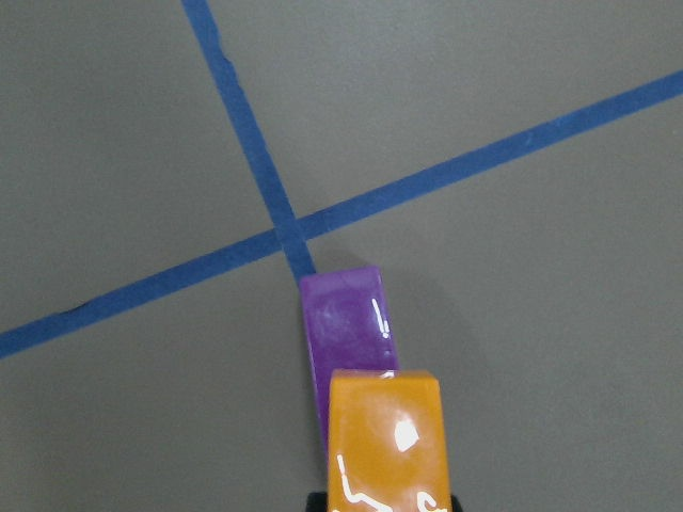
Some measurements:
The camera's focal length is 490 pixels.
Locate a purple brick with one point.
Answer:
344,324
